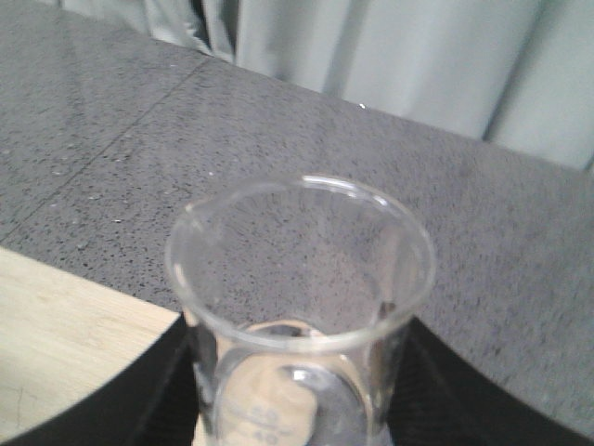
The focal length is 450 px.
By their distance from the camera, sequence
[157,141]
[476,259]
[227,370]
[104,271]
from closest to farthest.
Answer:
[227,370], [104,271], [476,259], [157,141]

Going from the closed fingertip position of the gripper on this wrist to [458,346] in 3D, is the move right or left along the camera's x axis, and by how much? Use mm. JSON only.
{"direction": "right", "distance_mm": 101}

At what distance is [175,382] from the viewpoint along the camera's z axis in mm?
83

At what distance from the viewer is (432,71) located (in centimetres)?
46.1

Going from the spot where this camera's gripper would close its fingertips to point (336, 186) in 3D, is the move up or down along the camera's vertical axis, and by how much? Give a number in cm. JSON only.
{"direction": "up", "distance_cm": 3.7}

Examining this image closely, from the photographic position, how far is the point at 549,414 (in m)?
0.271

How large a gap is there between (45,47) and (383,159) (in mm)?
366

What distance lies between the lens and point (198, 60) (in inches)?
20.12

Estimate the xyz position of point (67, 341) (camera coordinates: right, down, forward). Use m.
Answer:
(-0.121, 0.066, 0.237)

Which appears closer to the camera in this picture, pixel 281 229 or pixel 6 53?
pixel 281 229

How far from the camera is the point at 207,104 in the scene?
0.453m

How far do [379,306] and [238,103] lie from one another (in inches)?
15.45

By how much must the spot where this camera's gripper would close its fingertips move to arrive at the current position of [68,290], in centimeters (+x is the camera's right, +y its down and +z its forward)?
(-13.2, 1.2, 14.1)

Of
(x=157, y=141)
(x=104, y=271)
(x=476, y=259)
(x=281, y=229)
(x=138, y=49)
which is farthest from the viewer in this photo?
(x=138, y=49)

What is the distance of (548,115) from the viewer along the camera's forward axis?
464 millimetres

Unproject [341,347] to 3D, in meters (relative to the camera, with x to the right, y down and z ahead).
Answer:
(0.005, 0.018, 0.060)

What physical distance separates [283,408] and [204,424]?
0.041 meters

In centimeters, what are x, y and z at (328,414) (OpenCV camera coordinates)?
(0.4, 3.1, 7.1)

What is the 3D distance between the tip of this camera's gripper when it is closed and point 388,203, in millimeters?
215

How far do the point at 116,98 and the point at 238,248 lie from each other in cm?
39.5

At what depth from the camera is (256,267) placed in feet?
0.319

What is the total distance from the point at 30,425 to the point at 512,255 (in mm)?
340

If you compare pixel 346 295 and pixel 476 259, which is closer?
pixel 346 295

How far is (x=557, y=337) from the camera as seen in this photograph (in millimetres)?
316

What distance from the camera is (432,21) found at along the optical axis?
1.428ft

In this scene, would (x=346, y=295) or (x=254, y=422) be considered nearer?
(x=254, y=422)

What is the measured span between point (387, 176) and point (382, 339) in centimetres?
33.7
